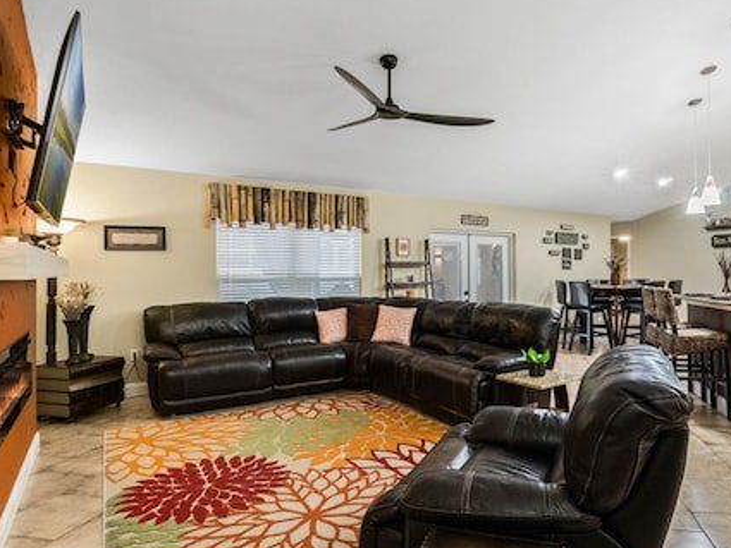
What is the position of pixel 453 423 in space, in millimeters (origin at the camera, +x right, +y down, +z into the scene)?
(731, 1201, 3493)

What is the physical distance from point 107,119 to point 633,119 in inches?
200

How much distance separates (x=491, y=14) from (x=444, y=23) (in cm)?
32

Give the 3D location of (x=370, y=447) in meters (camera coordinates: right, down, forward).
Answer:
(0.07, 1.24, 3.19)

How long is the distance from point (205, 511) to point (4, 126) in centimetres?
210

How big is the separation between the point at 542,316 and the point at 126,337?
13.9ft

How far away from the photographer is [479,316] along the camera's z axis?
426 cm

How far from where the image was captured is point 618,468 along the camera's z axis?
108cm

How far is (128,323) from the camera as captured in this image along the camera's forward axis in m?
5.09

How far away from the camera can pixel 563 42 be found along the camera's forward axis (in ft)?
10.4

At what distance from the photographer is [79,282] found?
479 cm

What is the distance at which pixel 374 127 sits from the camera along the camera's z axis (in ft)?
14.8

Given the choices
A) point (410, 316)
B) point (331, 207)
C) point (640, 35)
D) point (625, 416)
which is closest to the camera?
point (625, 416)

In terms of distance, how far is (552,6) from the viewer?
2.77m

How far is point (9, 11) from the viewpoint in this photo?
2.47 meters

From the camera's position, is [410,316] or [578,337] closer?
[410,316]

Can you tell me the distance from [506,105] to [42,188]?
141 inches

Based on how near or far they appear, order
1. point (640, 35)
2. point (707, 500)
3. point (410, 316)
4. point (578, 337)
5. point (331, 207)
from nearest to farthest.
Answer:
point (707, 500) → point (640, 35) → point (410, 316) → point (331, 207) → point (578, 337)

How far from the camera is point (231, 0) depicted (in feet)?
9.05

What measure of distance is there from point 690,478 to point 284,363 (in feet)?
11.2

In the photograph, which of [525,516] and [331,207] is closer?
[525,516]

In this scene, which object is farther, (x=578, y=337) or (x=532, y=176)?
(x=578, y=337)

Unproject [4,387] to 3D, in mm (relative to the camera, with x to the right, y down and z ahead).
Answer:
(-1667, 537, 2419)
